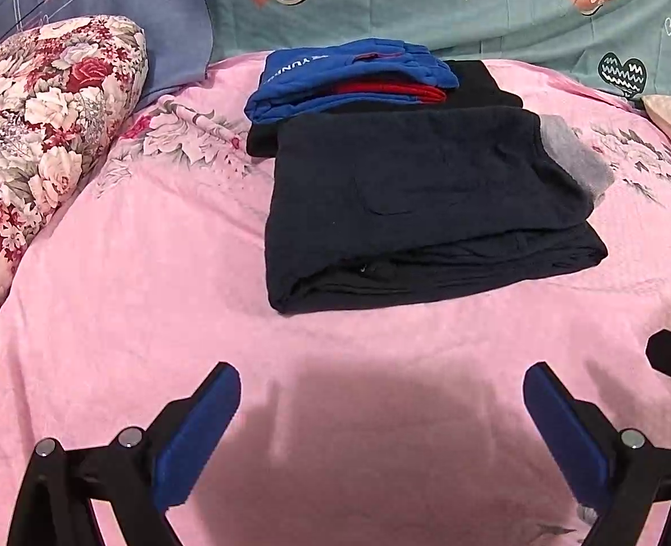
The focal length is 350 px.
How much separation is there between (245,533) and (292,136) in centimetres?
26.8

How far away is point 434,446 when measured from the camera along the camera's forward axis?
0.471 feet

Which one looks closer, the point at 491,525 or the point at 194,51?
the point at 491,525

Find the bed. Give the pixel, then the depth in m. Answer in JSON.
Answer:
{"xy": [124, 331], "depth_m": 0.199}

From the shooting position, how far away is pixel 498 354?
0.175 meters

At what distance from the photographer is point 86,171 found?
338mm

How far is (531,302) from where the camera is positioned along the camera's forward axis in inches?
7.74

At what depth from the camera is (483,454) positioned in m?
0.137

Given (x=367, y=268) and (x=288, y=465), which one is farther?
(x=367, y=268)

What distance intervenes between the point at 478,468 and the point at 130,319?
22.1 cm

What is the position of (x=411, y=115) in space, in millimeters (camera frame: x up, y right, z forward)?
(126, 58, 255)

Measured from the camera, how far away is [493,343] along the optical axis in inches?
7.11

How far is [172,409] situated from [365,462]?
0.094 m

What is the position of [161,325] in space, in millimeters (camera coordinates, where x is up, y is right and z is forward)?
(-33, -112, 202)

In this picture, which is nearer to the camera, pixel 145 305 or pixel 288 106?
pixel 145 305

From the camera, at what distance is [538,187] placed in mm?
209

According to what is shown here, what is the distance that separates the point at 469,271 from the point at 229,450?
0.554 ft

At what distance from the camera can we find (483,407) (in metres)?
0.154

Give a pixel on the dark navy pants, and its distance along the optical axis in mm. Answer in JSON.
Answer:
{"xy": [413, 204], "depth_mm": 205}
